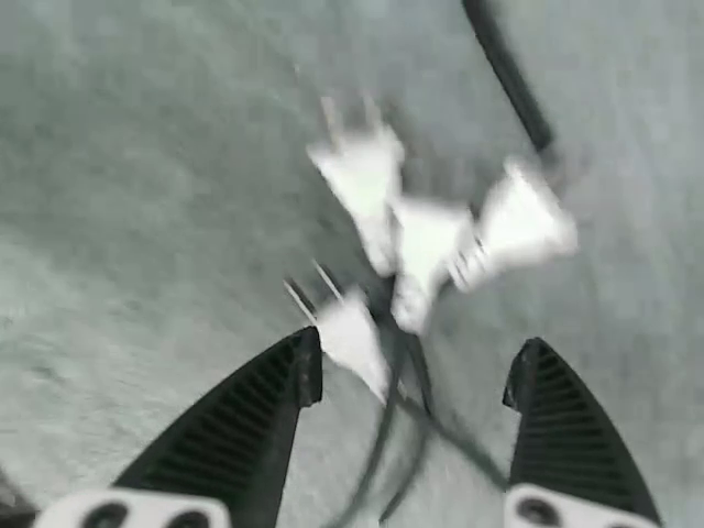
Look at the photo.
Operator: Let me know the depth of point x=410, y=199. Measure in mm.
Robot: Looks like 162 millimetres.
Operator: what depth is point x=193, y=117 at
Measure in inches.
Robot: 6.2 inches, roughly.
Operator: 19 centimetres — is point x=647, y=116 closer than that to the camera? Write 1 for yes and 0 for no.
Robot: 1
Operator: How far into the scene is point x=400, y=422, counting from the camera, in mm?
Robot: Depth: 200 millimetres.
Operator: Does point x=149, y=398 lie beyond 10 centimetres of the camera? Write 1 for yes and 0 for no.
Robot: 1
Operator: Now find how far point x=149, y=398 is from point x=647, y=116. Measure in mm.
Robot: ~210 millimetres
